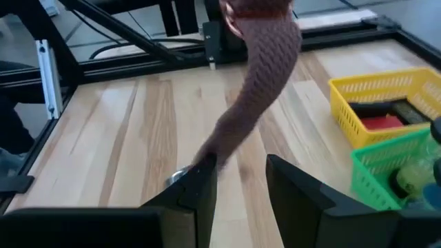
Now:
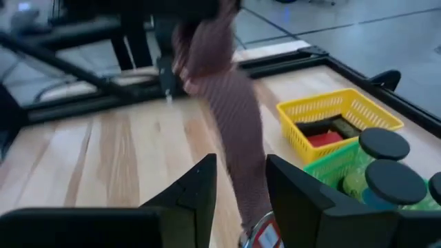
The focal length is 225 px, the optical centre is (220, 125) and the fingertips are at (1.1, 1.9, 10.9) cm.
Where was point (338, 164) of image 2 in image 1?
[395, 152]
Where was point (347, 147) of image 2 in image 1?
[410, 134]
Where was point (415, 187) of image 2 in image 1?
out of view
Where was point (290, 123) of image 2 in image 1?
[343, 102]
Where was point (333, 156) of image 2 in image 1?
[390, 142]
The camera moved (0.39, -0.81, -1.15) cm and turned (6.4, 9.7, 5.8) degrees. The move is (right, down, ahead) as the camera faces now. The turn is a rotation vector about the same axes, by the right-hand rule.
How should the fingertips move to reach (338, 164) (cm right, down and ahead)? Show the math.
In image 1: (395, 152)
Lens distortion: small
With the camera's turn undone = (395, 152) rotated by (-6.4, -9.7, -5.8) degrees = (345, 159)
Disparity in x = 345 - 338 = 7 px, too small to triangulate
Estimated depth: about 29.8 cm
Right of the camera: about 15.8 cm
Down from the camera: about 5.2 cm
Offset = (right, down, depth) - fingertips = (15.8, 5.2, 29.8) - (1.1, 1.9, 10.9) = (14.7, 3.3, 18.9) cm
Between the fingers? no
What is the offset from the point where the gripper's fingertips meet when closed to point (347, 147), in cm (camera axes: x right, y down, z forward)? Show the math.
In image 1: (410, 134)
Lens distortion: small
With the camera's turn undone = (410, 134) rotated by (-6.4, -9.7, -5.8) degrees = (354, 141)
Disparity in x = 354 - 347 = 7 px, too small to triangulate
Estimated depth: about 29.4 cm
Right of the camera: about 16.8 cm
Down from the camera: about 2.9 cm
Offset = (right, down, depth) - fingertips = (16.8, 2.9, 29.4) - (1.1, 1.9, 10.9) = (15.7, 1.0, 18.5) cm
Between the fingers? no
